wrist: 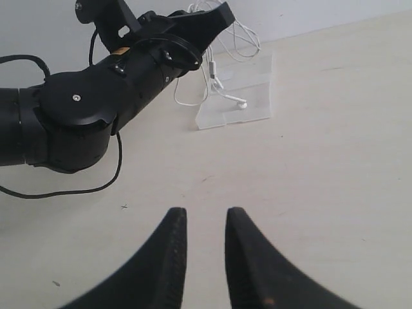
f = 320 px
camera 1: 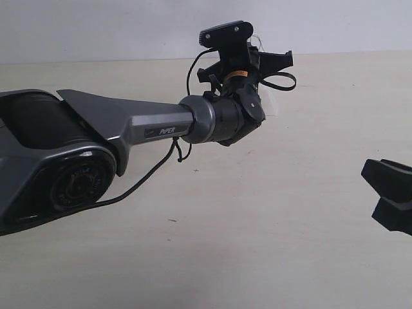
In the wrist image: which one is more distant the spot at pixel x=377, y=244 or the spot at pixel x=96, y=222 The spot at pixel x=96, y=222
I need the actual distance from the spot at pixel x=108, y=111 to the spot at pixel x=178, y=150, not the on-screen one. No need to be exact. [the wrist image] Around 0.20 meters
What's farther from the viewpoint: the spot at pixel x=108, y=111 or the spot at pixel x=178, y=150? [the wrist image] The spot at pixel x=178, y=150
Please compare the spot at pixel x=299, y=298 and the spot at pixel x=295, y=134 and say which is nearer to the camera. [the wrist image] The spot at pixel x=299, y=298
